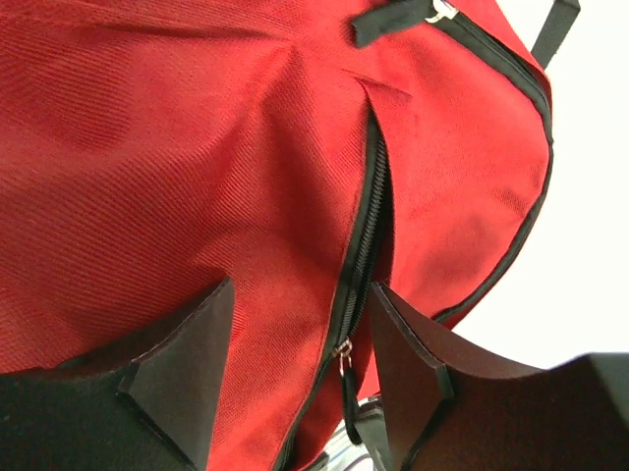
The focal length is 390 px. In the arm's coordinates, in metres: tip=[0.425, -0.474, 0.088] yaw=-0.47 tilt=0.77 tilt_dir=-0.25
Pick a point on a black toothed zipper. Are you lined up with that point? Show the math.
Black toothed zipper: pixel (366, 235)
Spot straight below the gripper: (277, 270)
Offset right in the image ~ 0.034 m
Offset up in the image ~ 0.007 m
Image right, in the arm's axes = (cos(yaw), sin(yaw)) = (cos(-0.47), sin(-0.47)) = (0.892, -0.453)
Image up, in the arm's axes = (-sin(yaw), cos(yaw)) = (0.453, 0.892)
Move = offset right * image right + offset up * image up = 0.034 * (0.892, -0.453) + 0.007 * (0.453, 0.892) = (0.033, -0.009) m
Target = tip + move = (0.425, -0.474) + (0.033, -0.009) = (0.458, -0.483) m
Length of the move = sqrt(0.033**2 + (-0.009)**2) = 0.034 m
Lined up (within 0.02 m)? 0.034 >= 0.02, so no
